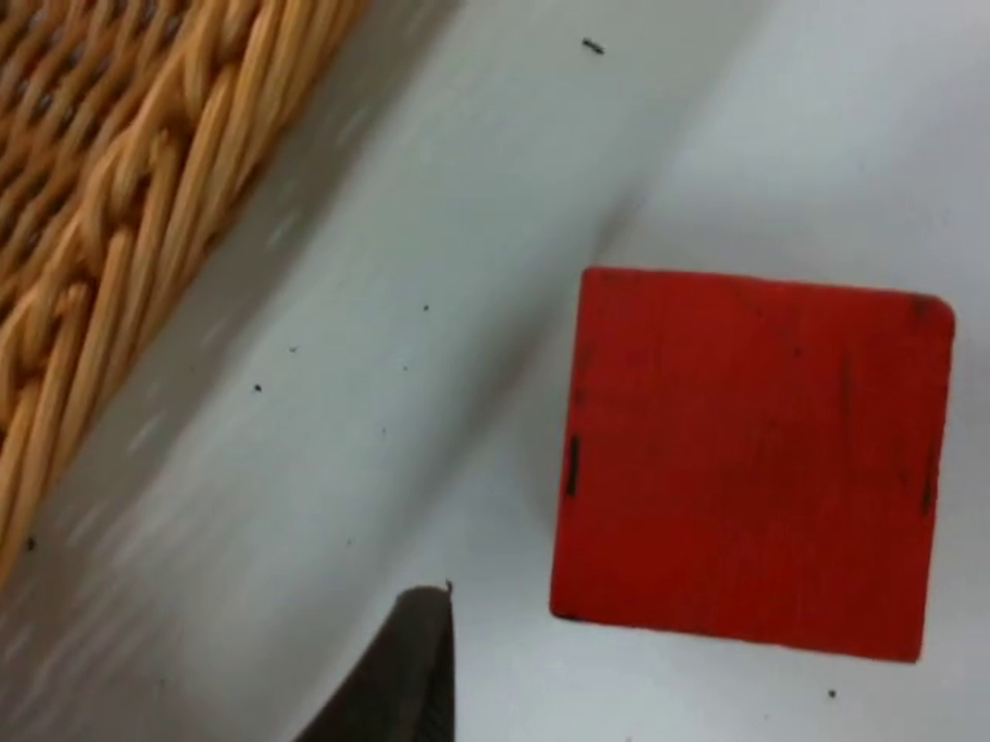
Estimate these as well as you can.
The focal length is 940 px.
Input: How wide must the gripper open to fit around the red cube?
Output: 4.8 cm
